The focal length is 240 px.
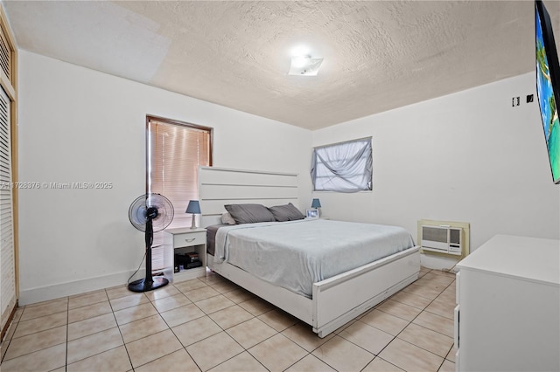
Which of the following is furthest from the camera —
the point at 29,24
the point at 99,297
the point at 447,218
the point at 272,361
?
the point at 447,218

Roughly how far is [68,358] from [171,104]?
2943 mm

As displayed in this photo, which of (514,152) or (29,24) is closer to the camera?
(29,24)

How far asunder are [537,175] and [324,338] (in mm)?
3012

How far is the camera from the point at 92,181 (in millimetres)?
2846

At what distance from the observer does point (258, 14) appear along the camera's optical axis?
1.91m

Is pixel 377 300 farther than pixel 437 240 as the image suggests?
No

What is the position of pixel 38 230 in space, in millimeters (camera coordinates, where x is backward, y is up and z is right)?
(-2537, -458, -2501)

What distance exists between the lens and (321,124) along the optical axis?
16.4ft

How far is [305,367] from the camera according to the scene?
157cm

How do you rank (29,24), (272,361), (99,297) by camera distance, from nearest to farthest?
(272,361) → (29,24) → (99,297)

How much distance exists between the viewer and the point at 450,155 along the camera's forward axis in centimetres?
341

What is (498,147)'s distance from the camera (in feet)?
9.91

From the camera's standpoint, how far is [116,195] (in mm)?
2998

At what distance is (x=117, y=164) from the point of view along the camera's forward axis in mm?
3014

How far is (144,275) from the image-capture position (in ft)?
10.4

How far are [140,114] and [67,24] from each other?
1.20 metres

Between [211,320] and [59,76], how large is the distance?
3.01 meters

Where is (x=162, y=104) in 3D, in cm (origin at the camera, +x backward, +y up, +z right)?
(-337, 113, -162)

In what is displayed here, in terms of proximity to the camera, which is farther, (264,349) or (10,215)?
(10,215)

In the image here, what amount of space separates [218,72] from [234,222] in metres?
1.97

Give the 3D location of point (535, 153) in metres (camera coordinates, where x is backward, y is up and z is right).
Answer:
(-2.78, 0.37, 2.90)

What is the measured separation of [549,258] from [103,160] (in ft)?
12.8
